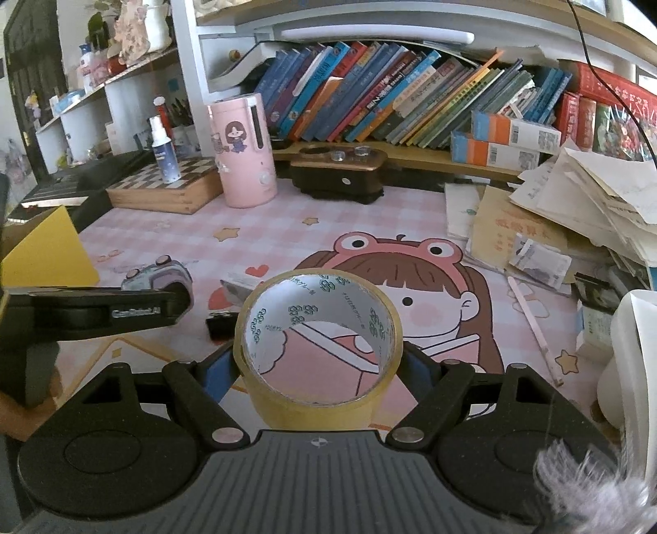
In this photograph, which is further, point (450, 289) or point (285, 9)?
point (285, 9)

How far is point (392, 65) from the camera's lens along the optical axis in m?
0.41

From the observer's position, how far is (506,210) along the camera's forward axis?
0.34 m

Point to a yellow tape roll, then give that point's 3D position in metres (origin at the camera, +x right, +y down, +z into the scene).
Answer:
[318,349], at (0.001, 0.059, 0.233)

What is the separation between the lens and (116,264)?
0.37 m

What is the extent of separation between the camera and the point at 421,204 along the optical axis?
395mm

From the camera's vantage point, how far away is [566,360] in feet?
0.59

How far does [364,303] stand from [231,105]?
335 mm

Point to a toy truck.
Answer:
(158, 275)

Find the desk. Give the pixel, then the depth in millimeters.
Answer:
(370,222), 371 millimeters

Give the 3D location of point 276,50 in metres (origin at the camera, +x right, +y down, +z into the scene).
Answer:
(-0.076, -0.418, 0.463)

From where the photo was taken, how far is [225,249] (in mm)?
358

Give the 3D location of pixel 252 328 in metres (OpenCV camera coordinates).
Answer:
(-0.029, 0.025, 0.136)

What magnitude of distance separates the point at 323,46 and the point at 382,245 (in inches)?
14.96

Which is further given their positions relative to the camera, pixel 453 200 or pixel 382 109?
pixel 382 109

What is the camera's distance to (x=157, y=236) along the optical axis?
0.41 metres

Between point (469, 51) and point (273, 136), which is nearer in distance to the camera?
point (469, 51)

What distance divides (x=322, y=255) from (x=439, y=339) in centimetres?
15.4

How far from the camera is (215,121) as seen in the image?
36.7 centimetres

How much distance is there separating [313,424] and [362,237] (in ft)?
0.87
